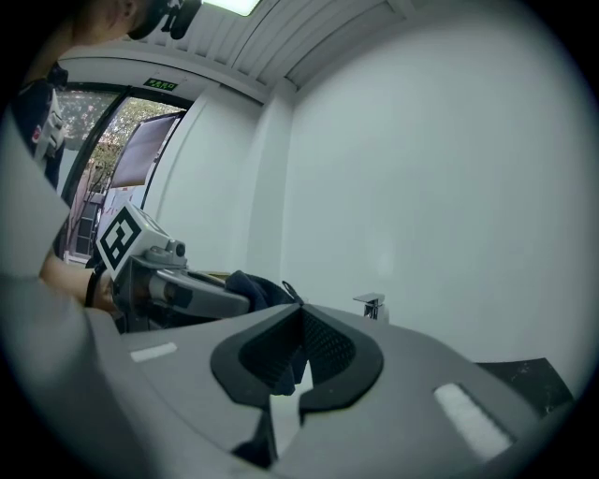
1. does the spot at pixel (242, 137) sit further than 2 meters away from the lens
Nope.
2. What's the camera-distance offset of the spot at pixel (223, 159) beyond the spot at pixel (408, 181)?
0.554 meters, approximately.
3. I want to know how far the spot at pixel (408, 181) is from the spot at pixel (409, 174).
Roughly 0.022 meters.
